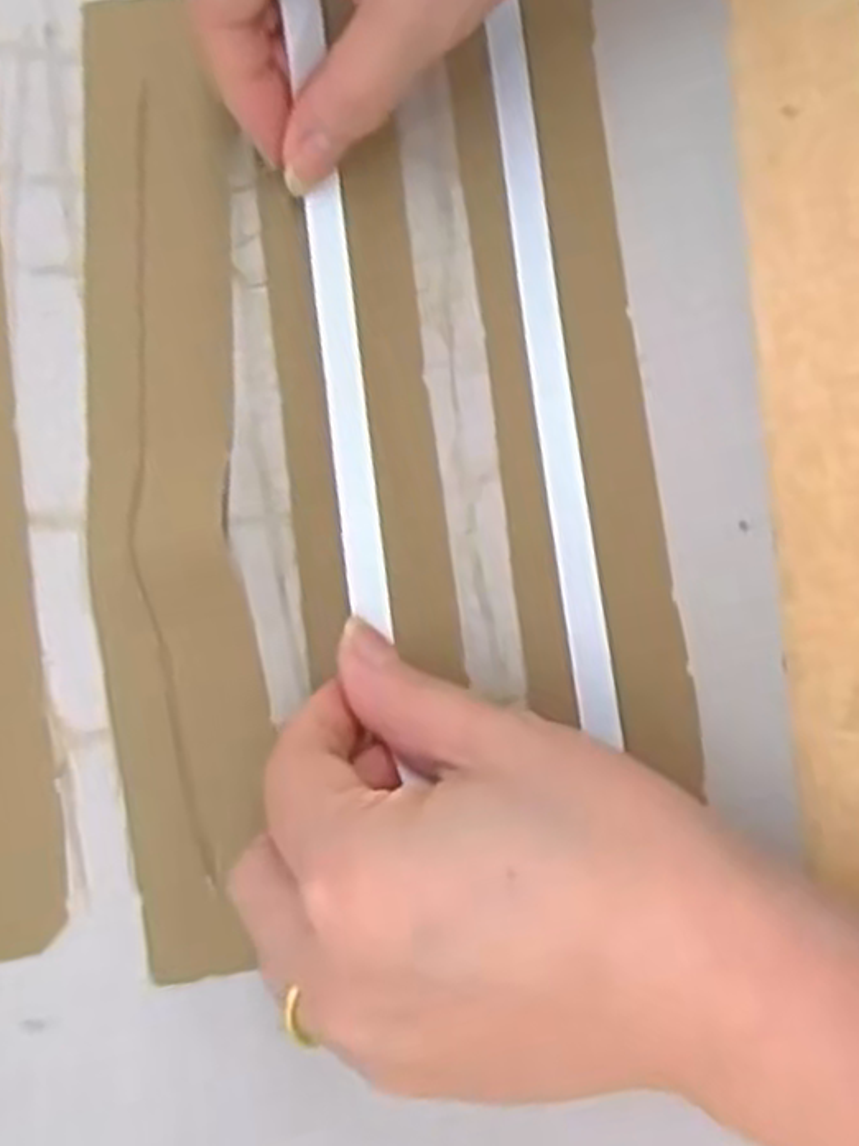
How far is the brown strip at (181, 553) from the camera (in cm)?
30.6
